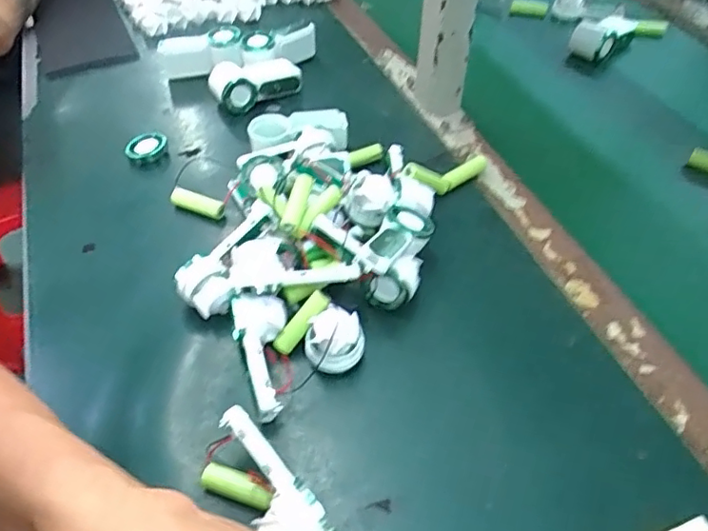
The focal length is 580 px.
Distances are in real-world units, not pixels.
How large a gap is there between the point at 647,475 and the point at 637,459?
0.46 inches

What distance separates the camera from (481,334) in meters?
0.458

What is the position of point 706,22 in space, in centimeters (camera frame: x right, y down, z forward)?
(47.9, -33.0, 78.4)

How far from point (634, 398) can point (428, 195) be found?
0.229 meters

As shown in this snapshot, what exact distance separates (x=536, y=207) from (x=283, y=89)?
1.055ft

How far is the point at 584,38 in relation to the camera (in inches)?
29.53

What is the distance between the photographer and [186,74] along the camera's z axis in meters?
0.715

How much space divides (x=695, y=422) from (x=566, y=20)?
647 millimetres

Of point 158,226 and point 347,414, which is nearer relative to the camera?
point 347,414

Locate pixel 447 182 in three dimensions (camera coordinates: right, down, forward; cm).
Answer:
(8.9, -7.9, 54.6)

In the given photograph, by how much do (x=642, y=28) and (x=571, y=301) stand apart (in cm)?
50.1

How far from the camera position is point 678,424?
391 mm

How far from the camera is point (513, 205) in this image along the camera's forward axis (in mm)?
546

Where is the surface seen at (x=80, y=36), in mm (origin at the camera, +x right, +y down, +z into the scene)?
(-393, -329, 828)

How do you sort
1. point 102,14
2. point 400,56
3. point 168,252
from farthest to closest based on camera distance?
point 102,14
point 400,56
point 168,252

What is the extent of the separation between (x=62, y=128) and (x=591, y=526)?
64.8 cm

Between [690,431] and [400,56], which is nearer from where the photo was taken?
[690,431]

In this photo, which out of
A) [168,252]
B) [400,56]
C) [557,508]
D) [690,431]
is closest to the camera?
[557,508]

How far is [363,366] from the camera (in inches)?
16.96

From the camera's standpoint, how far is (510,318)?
0.464 m

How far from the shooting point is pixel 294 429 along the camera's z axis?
389 millimetres

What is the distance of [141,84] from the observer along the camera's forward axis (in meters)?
0.718

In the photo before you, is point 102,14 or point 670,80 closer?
point 670,80
